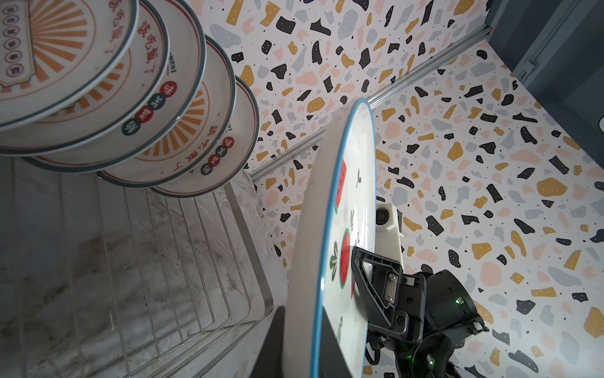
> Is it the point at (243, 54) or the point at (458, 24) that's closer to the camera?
The point at (243, 54).
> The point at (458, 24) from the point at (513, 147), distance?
403 millimetres.
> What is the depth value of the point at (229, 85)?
254 millimetres.
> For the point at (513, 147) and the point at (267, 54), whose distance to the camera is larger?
The point at (513, 147).
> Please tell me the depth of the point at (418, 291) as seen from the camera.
224 millimetres.
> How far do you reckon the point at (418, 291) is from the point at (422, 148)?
641 millimetres.
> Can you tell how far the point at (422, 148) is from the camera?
730 millimetres.
